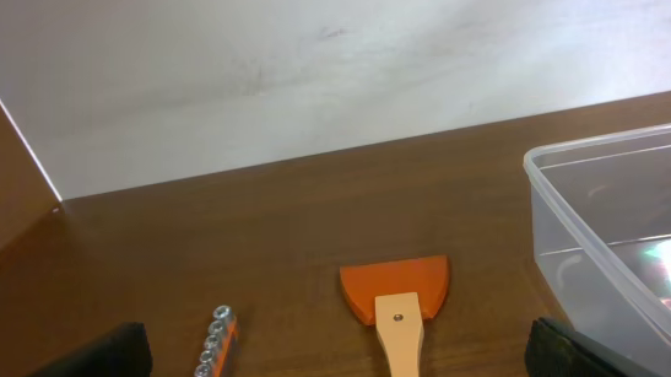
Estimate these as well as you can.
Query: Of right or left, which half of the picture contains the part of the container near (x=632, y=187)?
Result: right
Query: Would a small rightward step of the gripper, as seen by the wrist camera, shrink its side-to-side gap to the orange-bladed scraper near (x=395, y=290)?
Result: yes
